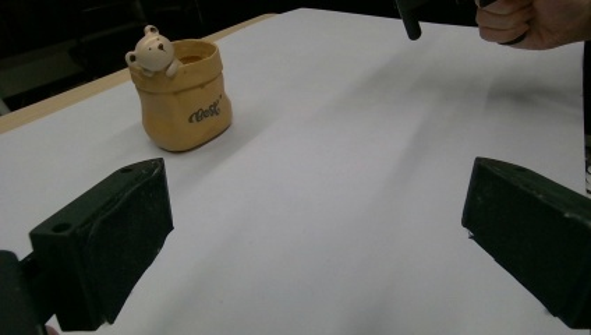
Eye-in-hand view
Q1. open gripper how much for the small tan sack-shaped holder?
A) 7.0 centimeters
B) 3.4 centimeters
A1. A

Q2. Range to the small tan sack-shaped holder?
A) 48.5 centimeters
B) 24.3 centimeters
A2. B

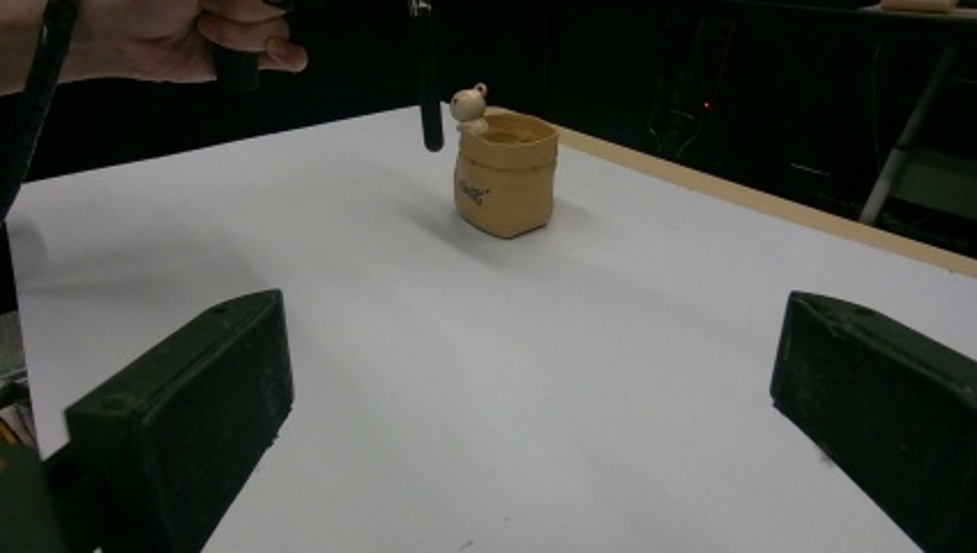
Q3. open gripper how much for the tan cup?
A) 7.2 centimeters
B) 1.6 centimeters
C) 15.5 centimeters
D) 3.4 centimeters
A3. A

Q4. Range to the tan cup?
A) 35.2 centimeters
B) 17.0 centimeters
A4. A

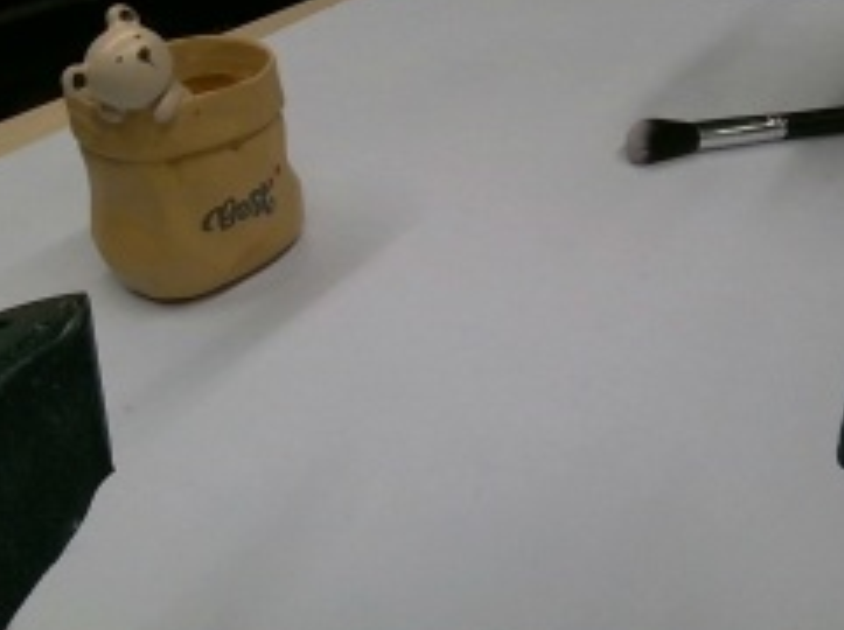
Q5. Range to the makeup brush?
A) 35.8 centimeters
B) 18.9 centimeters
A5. A

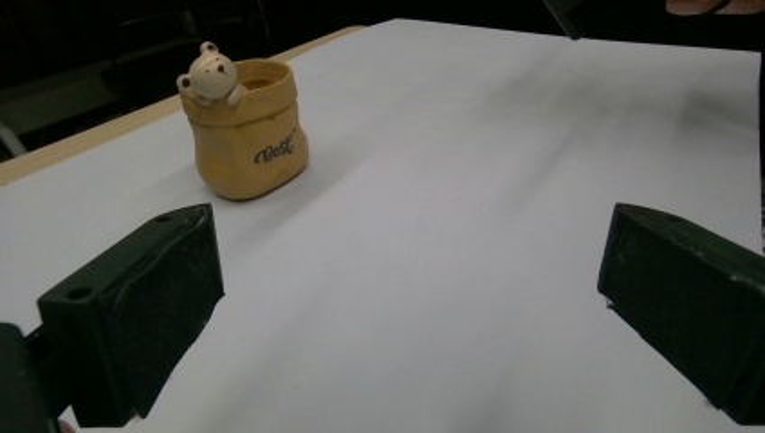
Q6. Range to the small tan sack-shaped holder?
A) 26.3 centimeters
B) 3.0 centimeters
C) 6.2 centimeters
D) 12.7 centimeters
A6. A

